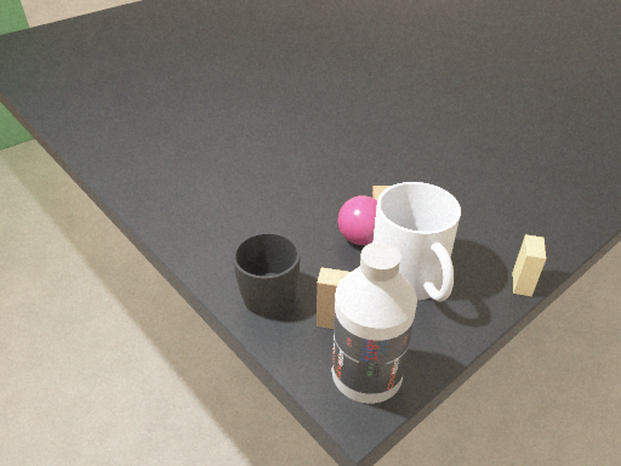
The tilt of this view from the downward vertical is 49°.
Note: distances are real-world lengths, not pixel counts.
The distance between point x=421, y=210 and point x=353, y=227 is 3 inches.
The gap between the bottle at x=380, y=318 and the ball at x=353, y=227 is 5 inches.
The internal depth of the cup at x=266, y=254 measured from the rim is 2 inches.
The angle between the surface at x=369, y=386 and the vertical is 0°.
